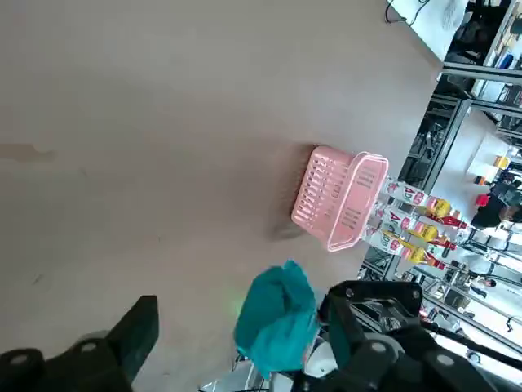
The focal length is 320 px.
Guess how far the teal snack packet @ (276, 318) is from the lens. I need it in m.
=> 0.200
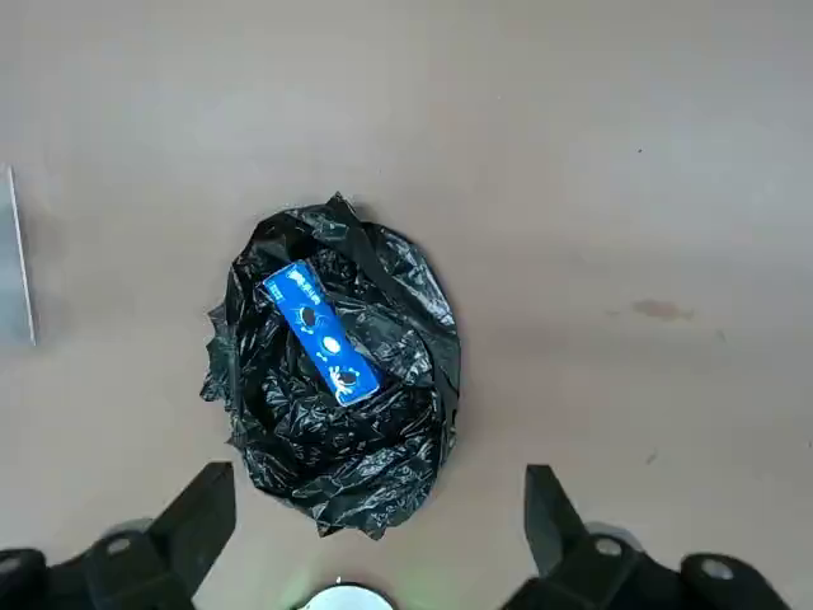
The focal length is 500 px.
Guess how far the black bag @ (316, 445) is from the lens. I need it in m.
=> 0.654
